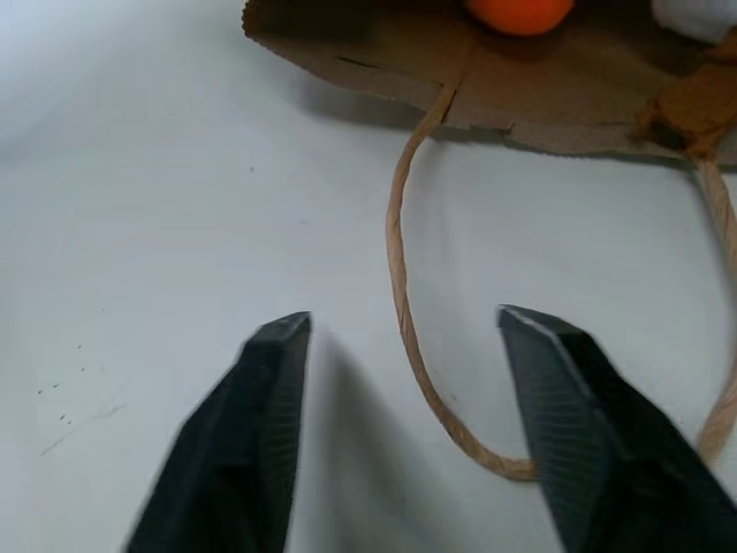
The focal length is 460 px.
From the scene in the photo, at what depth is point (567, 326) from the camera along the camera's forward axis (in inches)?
3.21

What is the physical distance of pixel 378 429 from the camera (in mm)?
102

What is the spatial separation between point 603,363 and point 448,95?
0.342 ft

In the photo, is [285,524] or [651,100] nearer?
[285,524]

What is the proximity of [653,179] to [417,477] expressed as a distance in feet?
0.375

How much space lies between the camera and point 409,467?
9.8 centimetres

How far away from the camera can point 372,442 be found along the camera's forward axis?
101 millimetres

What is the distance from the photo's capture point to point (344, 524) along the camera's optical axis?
9.5 centimetres

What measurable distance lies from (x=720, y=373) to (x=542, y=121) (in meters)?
0.087

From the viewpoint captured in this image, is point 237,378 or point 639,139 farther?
point 639,139

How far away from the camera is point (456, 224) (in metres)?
0.130

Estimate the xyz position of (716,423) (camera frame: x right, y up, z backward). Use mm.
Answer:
(77, -32, -96)

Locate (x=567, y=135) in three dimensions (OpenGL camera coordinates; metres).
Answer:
(0.066, 0.045, -0.144)

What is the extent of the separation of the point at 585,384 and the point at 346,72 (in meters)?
0.117

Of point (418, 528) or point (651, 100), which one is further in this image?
point (651, 100)

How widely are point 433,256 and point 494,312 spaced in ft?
0.073

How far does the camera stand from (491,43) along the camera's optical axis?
0.160 m

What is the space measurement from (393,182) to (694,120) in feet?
0.300

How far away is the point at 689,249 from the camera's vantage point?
0.407 feet

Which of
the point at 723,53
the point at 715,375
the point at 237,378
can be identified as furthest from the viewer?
the point at 723,53

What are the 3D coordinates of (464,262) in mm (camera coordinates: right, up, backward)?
(28, 4, -122)

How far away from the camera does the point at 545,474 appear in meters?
0.078

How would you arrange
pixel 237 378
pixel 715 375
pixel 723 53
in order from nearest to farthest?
pixel 237 378 → pixel 715 375 → pixel 723 53
